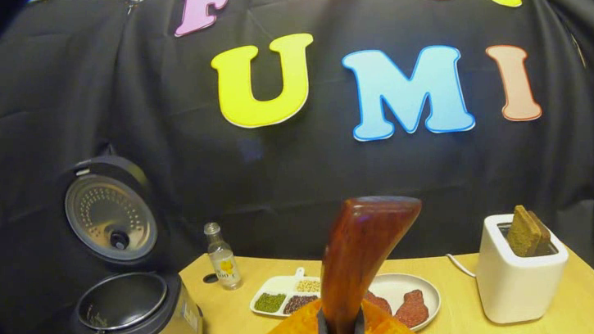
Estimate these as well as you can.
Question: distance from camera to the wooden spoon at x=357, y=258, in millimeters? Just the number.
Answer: 89

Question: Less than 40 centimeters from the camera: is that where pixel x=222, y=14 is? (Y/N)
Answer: N.

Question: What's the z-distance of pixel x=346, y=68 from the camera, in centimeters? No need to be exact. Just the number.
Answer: 75

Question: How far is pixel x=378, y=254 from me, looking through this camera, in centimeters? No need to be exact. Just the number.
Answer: 9

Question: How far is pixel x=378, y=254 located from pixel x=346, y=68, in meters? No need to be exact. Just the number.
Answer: 0.77

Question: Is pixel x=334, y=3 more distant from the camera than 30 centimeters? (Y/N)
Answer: Y.

